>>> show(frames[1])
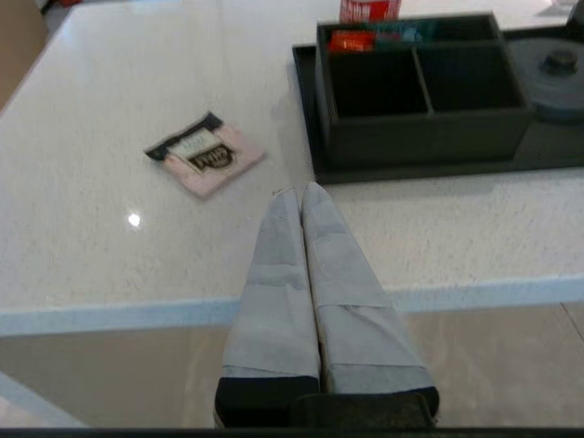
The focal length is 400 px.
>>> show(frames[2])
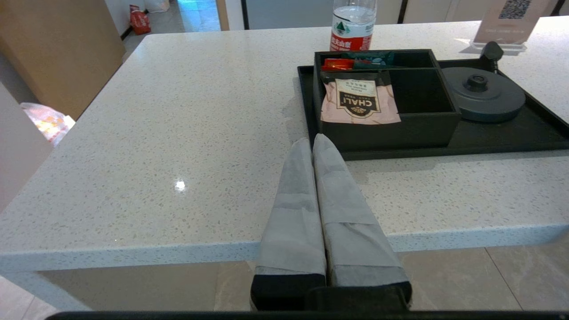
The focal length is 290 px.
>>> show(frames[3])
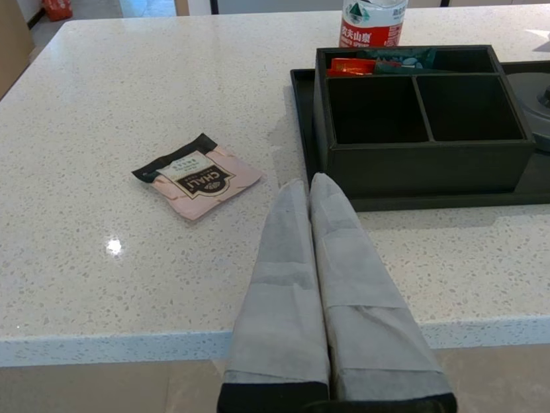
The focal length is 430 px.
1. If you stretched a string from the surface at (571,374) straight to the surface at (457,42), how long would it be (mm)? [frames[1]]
1072 mm
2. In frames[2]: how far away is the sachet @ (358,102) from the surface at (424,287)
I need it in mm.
997 mm
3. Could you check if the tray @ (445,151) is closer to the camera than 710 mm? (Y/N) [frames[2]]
Y
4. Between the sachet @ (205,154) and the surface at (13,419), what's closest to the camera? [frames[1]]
The sachet @ (205,154)
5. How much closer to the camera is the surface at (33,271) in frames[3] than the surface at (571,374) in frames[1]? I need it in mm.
744 mm
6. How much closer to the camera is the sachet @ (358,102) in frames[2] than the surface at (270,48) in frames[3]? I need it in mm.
264 mm
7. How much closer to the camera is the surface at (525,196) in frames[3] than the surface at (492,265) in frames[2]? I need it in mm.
740 mm
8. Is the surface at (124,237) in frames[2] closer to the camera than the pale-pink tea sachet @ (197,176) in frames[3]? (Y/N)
Y
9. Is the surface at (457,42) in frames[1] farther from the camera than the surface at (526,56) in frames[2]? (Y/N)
N
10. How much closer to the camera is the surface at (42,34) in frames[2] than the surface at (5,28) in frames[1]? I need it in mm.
344 mm
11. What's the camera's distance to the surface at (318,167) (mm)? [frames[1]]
360 mm
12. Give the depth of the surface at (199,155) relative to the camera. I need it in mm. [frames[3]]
426 mm
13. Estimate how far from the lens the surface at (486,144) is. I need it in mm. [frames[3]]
324 mm
